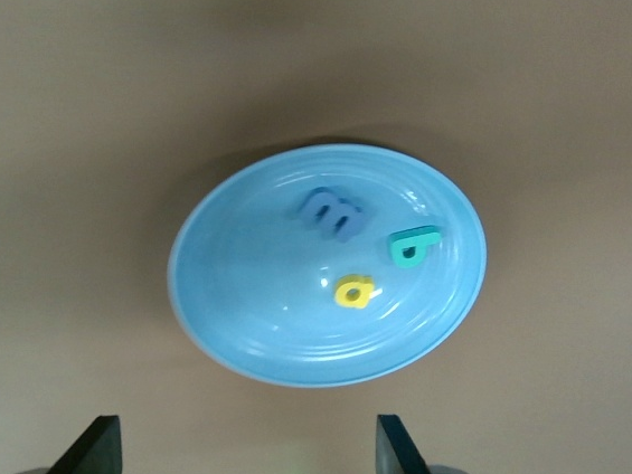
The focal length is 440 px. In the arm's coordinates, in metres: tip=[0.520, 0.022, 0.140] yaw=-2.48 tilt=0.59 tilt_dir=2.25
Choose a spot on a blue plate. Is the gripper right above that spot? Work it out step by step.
Blue plate: pixel (252, 290)
Spot straight below the gripper: (257, 223)
Gap right in the picture ≈ -0.006 m
Gap up in the picture ≈ -0.053 m
Picture right, in the arm's axes = (cos(yaw), sin(yaw)) = (cos(-2.48), sin(-2.48)) = (-0.789, -0.614)
Picture up, in the arm's axes = (-sin(yaw), cos(yaw)) = (0.614, -0.789)
Move = gap right × picture right + gap up × picture up = -0.006 × (-0.789, -0.614) + (-0.053) × (0.614, -0.789) = (-0.028, 0.046) m
Target = tip + move = (0.520, 0.022) + (-0.028, 0.046) = (0.492, 0.068) m
Length of the move = √((-0.028)² + 0.046²) = 0.054 m
Lined up (within 0.02 m)? 0.054 ≥ 0.02, so no
